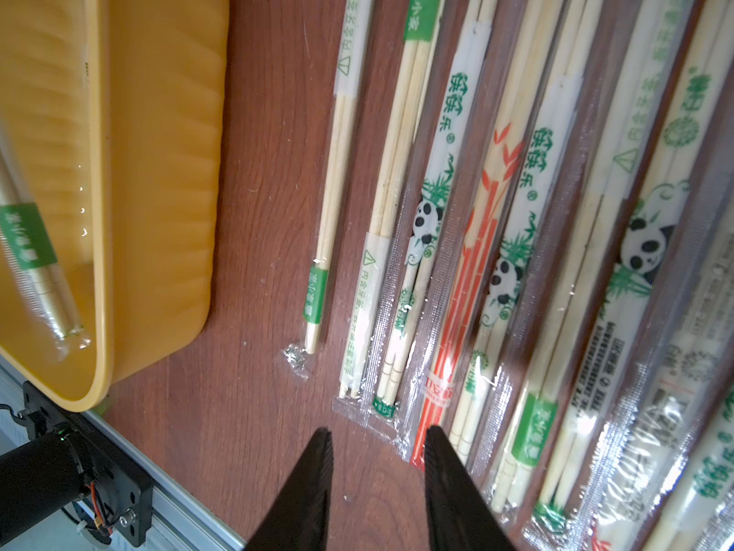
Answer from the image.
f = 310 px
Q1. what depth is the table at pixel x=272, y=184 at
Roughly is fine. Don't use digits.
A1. sixteen centimetres

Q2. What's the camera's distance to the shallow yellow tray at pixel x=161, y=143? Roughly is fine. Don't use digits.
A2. fourteen centimetres

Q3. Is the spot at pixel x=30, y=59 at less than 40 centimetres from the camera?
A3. yes

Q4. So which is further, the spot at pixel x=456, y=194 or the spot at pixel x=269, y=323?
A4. the spot at pixel x=269, y=323

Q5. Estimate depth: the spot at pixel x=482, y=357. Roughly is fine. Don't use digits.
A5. twelve centimetres

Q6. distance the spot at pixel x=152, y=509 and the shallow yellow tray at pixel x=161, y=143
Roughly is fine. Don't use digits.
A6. thirty centimetres

